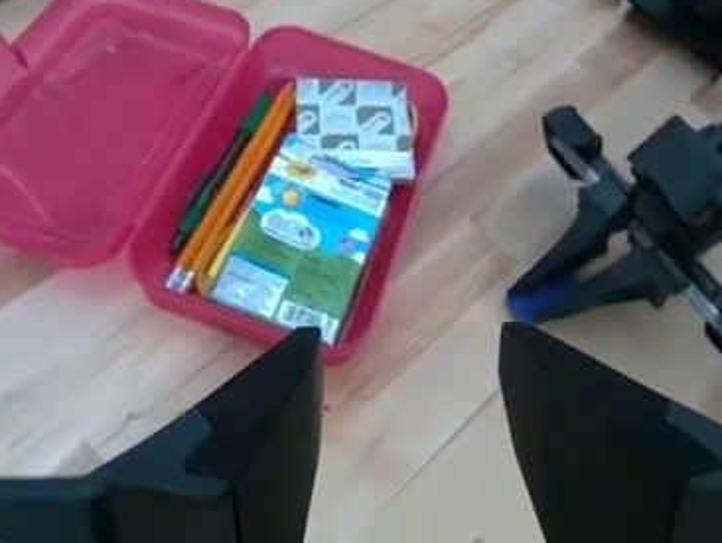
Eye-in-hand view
(1) How far left/right must the TCP travel to sit in line with the green pen, in m?
Solution: 0.099 metres left
(2) How far is the case laterally from where the fingertips are, in m?
Solution: 0.191 metres left
(3) Give me the range from the camera to the green pen. I need it in m.
Solution: 0.391 metres
(4) Guess how far the case is from the lens. I need it in m.
Solution: 0.396 metres
